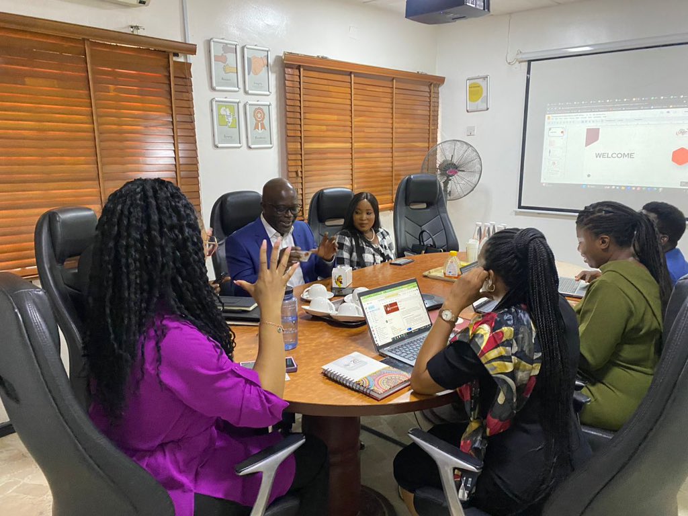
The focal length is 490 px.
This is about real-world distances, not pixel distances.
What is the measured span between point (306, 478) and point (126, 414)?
1.61 feet

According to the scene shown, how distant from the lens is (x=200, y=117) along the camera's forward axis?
3.15m

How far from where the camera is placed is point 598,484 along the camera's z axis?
3.25 feet

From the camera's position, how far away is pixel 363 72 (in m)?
4.04

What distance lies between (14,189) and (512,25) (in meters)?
3.95

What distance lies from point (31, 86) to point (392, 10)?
293cm

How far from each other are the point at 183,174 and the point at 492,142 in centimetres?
285

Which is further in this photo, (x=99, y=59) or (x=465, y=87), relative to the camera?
(x=465, y=87)

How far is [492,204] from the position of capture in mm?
4609

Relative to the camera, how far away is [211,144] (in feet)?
10.6

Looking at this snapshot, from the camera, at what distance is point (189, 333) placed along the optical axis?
3.29ft

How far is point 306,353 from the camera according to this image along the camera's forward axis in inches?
60.8

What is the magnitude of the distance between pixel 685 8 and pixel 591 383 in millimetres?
3312

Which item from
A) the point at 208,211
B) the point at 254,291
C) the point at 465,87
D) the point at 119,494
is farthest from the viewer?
the point at 465,87

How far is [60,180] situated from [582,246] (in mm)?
2534

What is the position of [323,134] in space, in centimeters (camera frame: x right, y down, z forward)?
(-16, -98, 385)

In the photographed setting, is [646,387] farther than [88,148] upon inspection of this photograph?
No

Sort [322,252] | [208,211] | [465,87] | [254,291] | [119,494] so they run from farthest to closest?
[465,87] → [208,211] → [322,252] → [254,291] → [119,494]

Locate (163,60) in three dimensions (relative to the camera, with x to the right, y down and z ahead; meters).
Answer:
(-1.08, -1.18, 2.91)

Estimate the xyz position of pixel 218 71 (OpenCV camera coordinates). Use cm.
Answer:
(-81, -121, 315)

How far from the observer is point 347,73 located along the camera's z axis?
394cm

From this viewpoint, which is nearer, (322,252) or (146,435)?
(146,435)

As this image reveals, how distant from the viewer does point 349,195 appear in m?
3.21
